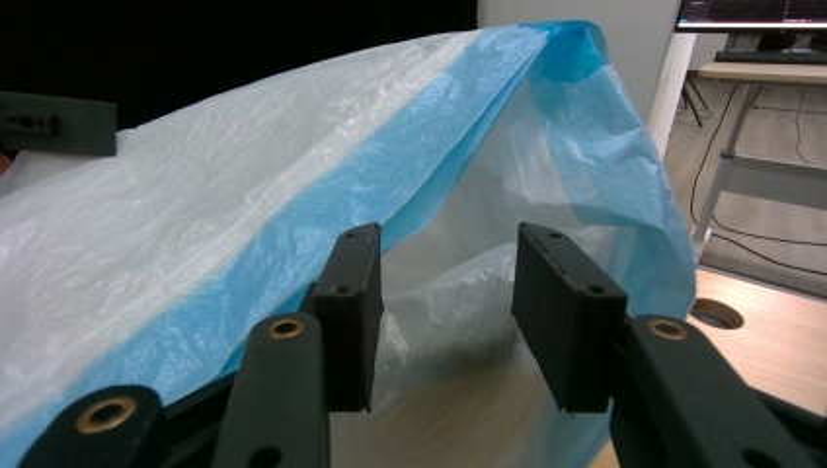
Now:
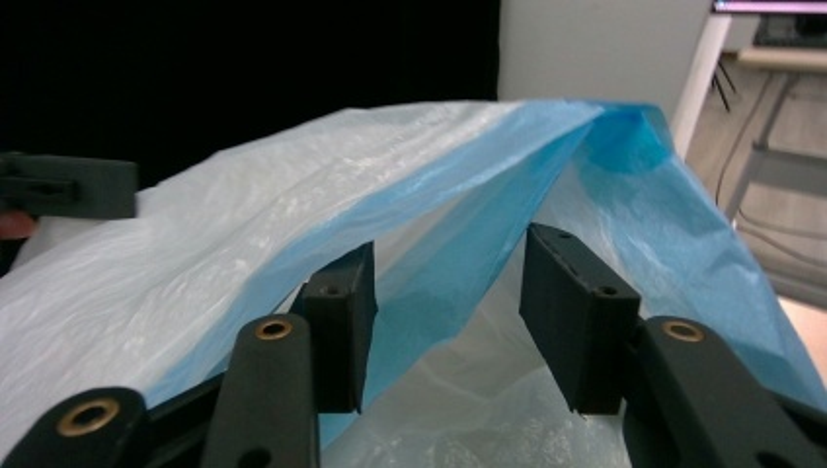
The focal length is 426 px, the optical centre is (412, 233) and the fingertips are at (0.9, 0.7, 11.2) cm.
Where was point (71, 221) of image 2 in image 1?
[50, 158]
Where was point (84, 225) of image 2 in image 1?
[63, 164]
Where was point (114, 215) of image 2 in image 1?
[93, 152]
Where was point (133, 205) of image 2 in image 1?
[113, 144]
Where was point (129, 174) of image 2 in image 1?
[110, 113]
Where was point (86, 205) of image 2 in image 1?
[65, 141]
